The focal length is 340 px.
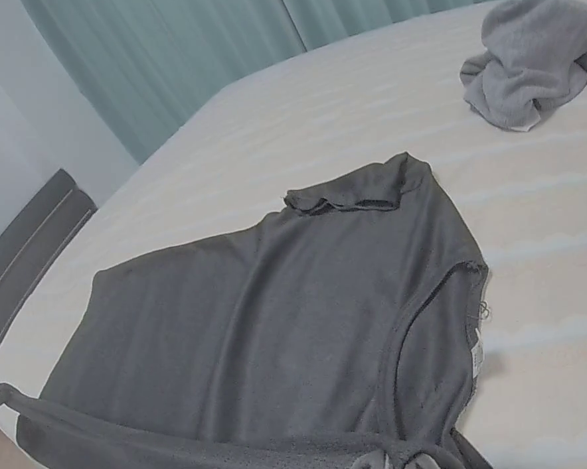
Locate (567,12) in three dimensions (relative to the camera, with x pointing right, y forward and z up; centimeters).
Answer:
(31.0, 29.8, 29.2)

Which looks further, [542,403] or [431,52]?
[431,52]

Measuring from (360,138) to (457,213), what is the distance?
24.2 cm

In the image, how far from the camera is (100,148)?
2.455 m

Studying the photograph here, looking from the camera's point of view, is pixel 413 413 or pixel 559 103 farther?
pixel 559 103

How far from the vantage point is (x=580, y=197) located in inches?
8.97

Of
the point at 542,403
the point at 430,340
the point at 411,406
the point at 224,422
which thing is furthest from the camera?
the point at 224,422

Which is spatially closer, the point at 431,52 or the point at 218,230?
the point at 218,230

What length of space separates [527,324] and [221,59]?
6.572ft

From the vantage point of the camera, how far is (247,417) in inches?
9.70

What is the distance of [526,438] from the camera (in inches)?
5.47

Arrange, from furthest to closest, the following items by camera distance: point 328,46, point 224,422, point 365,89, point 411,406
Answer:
point 328,46, point 365,89, point 224,422, point 411,406

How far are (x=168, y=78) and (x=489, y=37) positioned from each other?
206.5 centimetres

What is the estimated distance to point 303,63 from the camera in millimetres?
1150

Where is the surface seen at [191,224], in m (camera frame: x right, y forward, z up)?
(-0.163, 0.561, 0.017)

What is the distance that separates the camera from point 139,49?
6.395 ft

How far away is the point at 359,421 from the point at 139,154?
2.830 metres

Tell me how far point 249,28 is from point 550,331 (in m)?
1.870

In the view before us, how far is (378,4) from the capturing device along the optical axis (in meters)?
1.341

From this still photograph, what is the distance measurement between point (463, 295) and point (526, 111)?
0.243 metres

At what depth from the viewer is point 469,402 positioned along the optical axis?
17.3 centimetres

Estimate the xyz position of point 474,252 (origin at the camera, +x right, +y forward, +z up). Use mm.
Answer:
(138, 239, -12)

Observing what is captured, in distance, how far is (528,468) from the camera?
127mm
